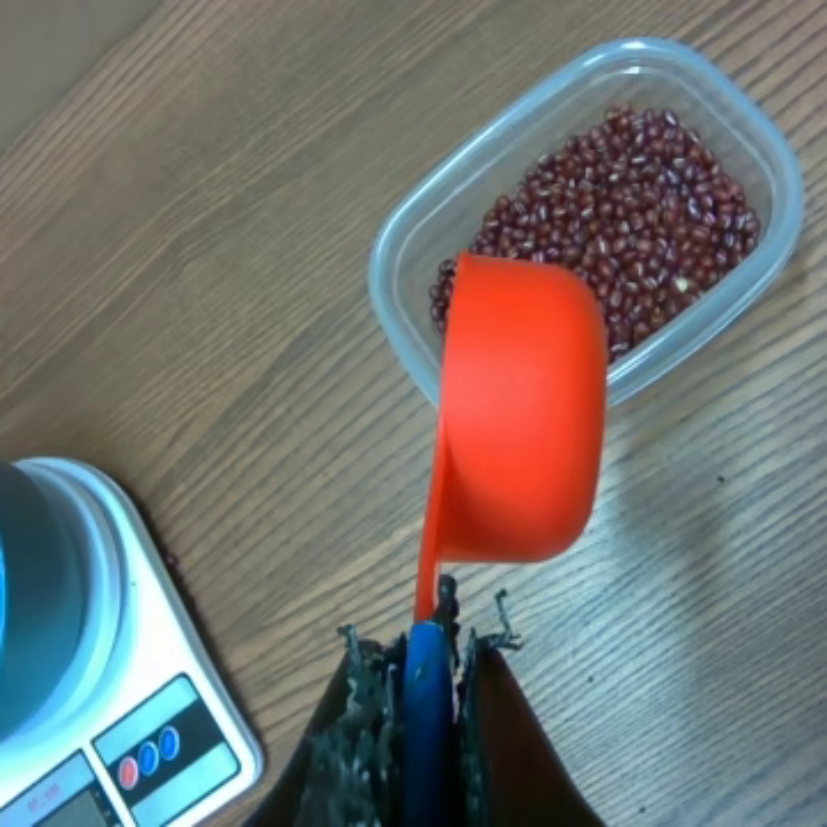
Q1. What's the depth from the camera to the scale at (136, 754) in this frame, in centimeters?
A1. The scale at (136, 754) lies at roughly 36.5 cm from the camera.

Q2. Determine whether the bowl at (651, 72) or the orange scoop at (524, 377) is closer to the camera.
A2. In the comparison between the bowl at (651, 72) and the orange scoop at (524, 377), the closer to the camera is the orange scoop.

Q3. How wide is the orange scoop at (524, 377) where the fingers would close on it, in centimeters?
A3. The real-world width of the orange scoop at (524, 377) is close to 2.8 cm.

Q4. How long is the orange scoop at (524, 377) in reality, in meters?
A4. Taking its longest dimension, the orange scoop at (524, 377) measures about 0.052 m.

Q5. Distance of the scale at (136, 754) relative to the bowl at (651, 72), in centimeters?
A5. The scale at (136, 754) lies at a distance from the bowl at (651, 72) of about 38.8 cm.

